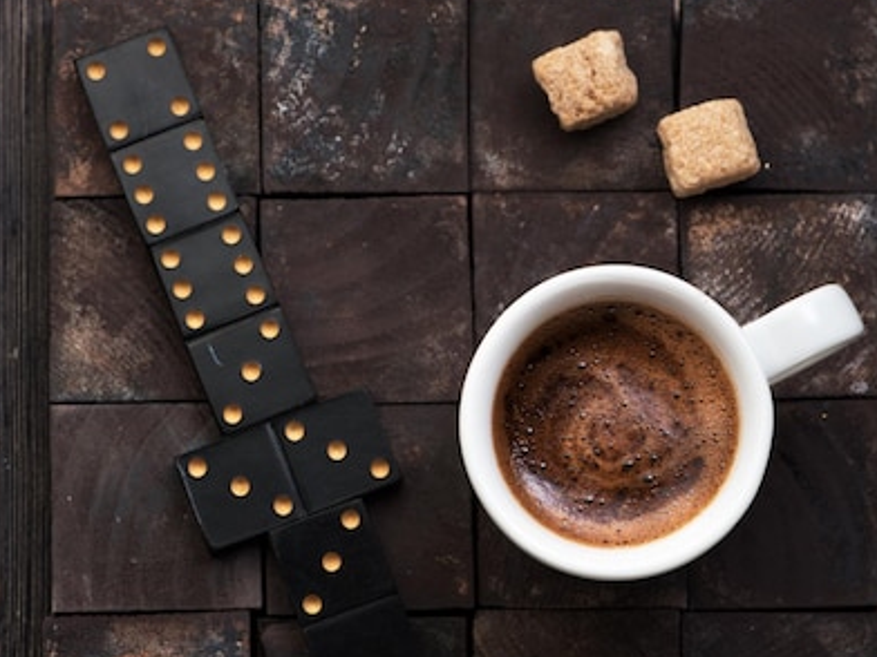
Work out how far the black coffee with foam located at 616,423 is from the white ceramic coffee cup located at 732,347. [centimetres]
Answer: roughly 3.7 cm
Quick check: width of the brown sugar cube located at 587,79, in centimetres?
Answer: roughly 2.1 cm
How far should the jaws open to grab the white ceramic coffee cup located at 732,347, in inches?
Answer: roughly 2.8 in
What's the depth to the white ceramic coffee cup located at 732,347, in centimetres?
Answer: roughly 59.8 cm
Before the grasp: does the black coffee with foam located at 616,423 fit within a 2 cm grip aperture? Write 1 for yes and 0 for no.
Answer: 0
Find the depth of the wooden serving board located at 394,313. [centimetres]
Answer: roughly 63.6 cm
